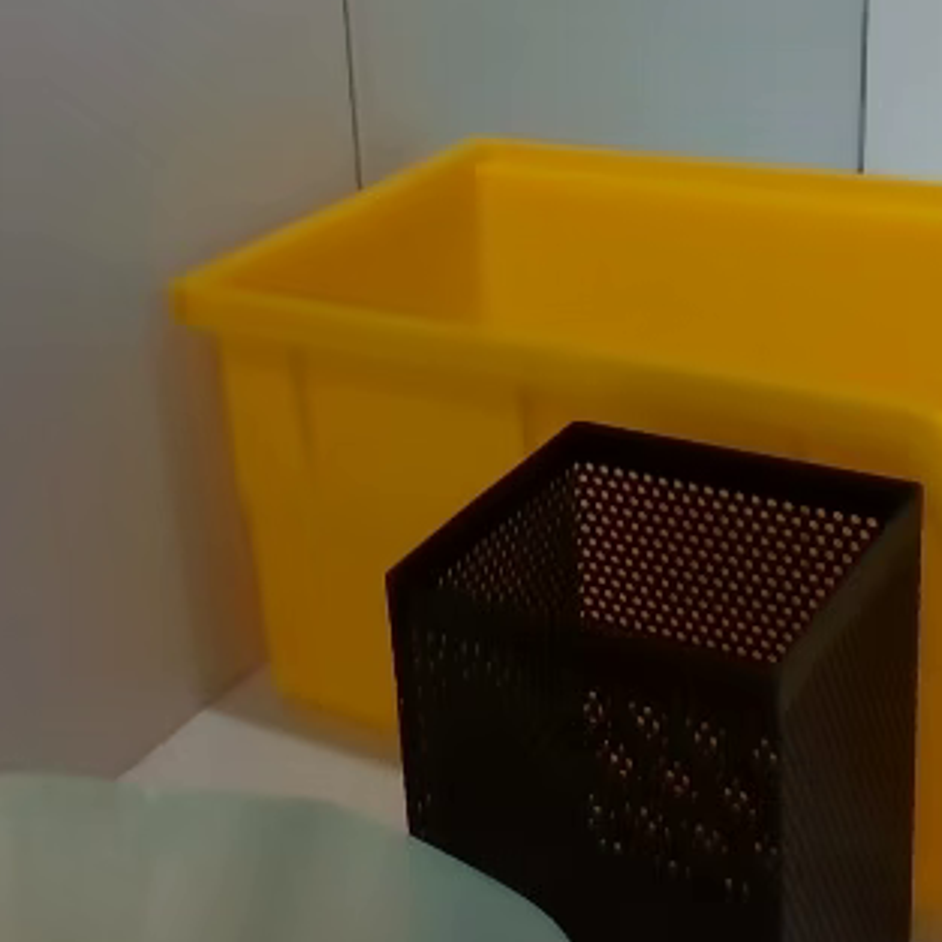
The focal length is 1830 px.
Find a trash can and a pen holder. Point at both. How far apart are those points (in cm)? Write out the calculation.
Trash can: at (759, 386), depth ~ 35.0 cm
Pen holder: at (654, 744), depth ~ 29.3 cm
Difference across the image ~ 6.2 cm
Depth difference = 35.0 - 29.3 = 5.7 cm
Straight-line distance = sqrt(difference across the image**2 + depth difference**2) = sqrt(6.2**2 + 5.7**2) = 8.4 cm
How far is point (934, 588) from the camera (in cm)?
34.5
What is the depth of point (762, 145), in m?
0.750
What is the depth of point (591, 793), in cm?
30.4
